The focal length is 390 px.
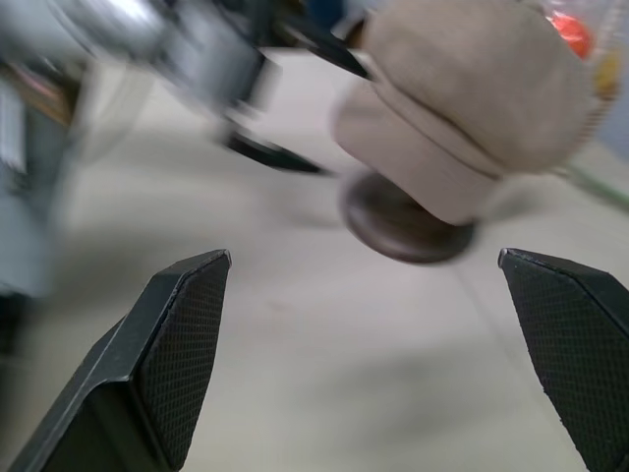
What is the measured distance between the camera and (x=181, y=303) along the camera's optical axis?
0.228 ft

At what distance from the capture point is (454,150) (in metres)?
0.323

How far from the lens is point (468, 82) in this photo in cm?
28.1

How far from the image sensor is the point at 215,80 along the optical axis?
0.229 metres

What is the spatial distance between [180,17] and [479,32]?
20.2cm

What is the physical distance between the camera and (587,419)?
70 millimetres

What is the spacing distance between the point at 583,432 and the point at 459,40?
0.902 ft

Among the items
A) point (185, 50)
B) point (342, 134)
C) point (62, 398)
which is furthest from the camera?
point (342, 134)

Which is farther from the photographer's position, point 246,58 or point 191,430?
point 246,58

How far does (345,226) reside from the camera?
0.413 meters

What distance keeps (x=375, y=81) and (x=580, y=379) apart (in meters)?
0.301

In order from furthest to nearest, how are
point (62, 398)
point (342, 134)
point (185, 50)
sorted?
point (342, 134) → point (185, 50) → point (62, 398)

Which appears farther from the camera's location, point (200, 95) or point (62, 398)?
point (200, 95)

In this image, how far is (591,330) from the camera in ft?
0.226

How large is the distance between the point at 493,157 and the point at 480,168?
14 millimetres

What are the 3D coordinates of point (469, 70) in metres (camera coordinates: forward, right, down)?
(0.276, 0.114, -0.119)

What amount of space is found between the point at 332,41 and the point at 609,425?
316mm

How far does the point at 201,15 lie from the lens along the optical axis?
22.4 centimetres

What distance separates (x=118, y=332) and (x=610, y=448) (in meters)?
0.085

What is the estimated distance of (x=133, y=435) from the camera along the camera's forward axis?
60 mm

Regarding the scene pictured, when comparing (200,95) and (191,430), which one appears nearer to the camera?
(191,430)

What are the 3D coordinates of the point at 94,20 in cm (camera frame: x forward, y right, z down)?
(23.4, -13.1, -13.1)

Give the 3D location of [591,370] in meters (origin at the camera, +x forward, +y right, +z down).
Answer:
(0.069, 0.051, 0.024)
